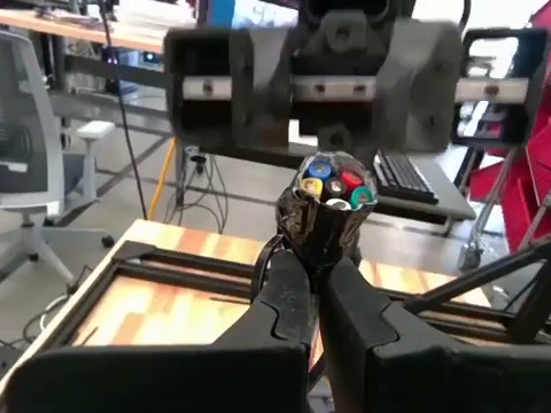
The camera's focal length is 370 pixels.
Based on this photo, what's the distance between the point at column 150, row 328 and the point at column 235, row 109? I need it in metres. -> 0.469 metres
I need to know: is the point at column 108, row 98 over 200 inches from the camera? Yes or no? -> no
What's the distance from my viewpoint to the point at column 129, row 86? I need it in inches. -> 123.5 inches
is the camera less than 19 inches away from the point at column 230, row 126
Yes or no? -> yes
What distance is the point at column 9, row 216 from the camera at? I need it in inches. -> 79.8 inches
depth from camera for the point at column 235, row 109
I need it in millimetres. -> 199 millimetres
